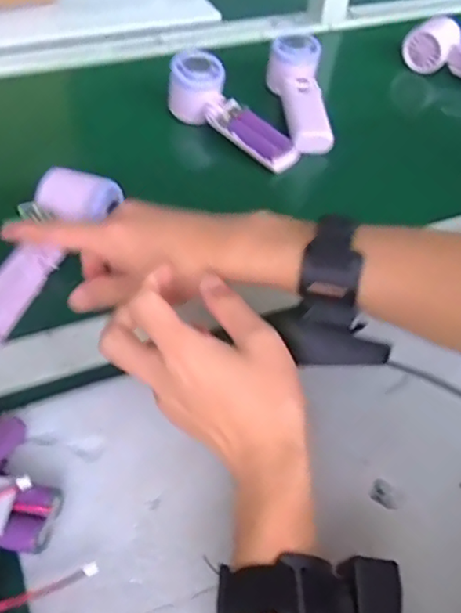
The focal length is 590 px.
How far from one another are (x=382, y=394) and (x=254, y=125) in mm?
326

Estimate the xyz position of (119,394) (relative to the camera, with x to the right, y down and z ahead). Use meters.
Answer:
(-0.073, 0.058, 0.389)

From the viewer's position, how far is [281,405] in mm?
311

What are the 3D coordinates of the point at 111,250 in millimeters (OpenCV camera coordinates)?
(-76, -35, 373)

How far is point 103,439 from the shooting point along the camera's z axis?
370mm

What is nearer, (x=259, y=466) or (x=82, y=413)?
(x=259, y=466)

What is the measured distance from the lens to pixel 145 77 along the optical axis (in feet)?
2.256

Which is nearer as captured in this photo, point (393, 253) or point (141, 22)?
point (393, 253)

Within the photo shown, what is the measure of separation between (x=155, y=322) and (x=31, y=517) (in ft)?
0.424

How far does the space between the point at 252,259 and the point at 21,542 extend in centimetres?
20.5

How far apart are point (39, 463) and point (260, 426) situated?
0.467 ft

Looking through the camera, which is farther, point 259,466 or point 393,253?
point 393,253

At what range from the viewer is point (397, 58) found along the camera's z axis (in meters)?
0.770

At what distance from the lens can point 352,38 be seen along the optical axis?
2.621 feet

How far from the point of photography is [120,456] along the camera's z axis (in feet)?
1.194

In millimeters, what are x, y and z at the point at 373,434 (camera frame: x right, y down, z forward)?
(93, 83, 391)

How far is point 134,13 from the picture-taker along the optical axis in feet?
2.602

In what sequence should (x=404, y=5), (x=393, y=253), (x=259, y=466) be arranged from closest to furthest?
(x=259, y=466) < (x=393, y=253) < (x=404, y=5)

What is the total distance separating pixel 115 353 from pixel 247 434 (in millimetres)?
89

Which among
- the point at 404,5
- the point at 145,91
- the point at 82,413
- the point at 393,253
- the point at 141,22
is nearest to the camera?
the point at 393,253

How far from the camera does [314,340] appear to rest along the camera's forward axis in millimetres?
371

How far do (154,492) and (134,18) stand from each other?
67.5cm

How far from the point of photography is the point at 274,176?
0.594 metres
